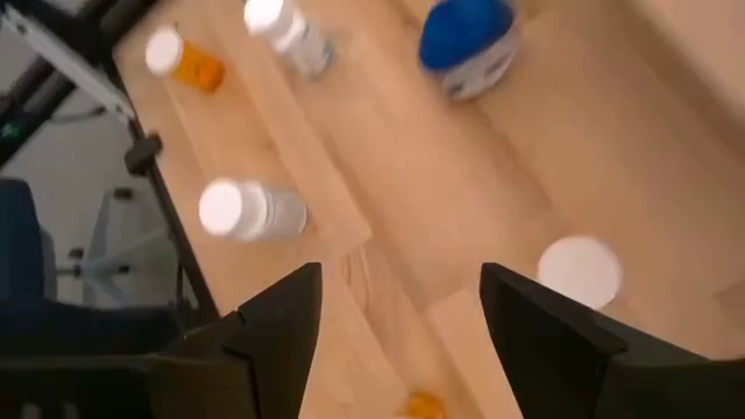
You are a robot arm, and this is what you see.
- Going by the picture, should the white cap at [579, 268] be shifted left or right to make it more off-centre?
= right
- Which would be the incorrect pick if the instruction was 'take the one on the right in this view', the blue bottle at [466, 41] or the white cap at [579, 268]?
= the blue bottle
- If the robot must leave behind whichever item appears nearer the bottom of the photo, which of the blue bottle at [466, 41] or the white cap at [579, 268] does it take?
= the blue bottle
